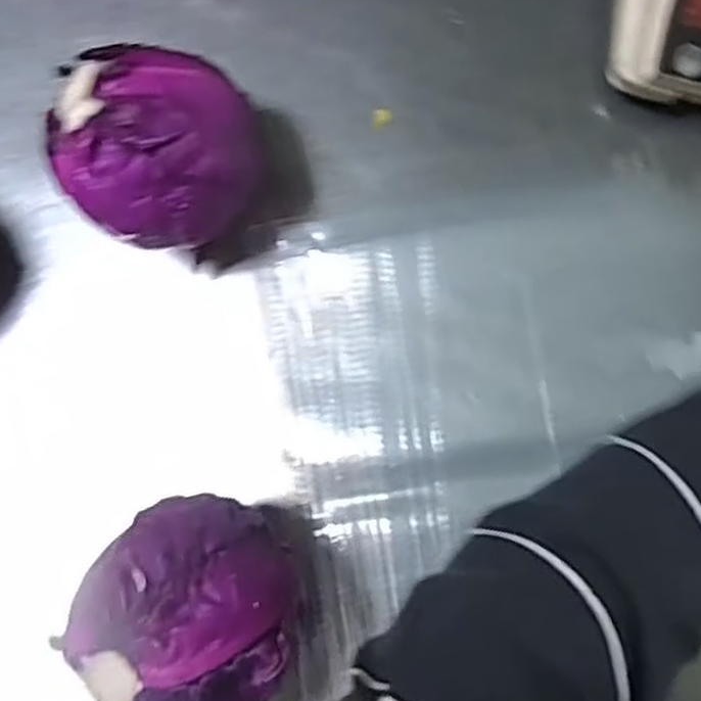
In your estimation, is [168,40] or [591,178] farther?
[168,40]

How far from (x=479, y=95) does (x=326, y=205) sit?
0.132 meters

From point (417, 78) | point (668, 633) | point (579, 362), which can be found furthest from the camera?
point (417, 78)

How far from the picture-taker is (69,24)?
0.580 metres

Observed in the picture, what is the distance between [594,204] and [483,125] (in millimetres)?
94

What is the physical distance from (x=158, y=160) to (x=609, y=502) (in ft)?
0.954

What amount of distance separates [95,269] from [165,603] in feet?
0.787

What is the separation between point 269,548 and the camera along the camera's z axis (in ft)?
1.414

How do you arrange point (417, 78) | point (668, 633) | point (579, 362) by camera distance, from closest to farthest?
point (668, 633), point (579, 362), point (417, 78)

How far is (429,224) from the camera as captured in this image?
0.514m

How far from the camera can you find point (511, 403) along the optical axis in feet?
1.581

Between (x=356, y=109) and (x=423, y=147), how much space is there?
0.055m

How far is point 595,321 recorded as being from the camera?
0.486 meters

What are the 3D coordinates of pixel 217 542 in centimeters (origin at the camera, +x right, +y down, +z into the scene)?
(-6.0, 8.9, 41.7)

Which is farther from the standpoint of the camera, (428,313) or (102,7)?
(102,7)

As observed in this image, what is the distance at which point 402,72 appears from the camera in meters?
0.545

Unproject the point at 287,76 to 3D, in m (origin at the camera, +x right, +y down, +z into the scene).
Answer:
(-0.041, -0.193, 0.556)

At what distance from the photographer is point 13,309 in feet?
1.785

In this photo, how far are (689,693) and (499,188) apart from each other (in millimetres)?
313

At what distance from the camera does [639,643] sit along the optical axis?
0.273 m

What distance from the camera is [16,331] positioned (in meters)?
0.546

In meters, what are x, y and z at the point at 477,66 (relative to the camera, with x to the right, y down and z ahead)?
(0.090, -0.200, 0.539)

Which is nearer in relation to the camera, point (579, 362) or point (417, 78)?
point (579, 362)
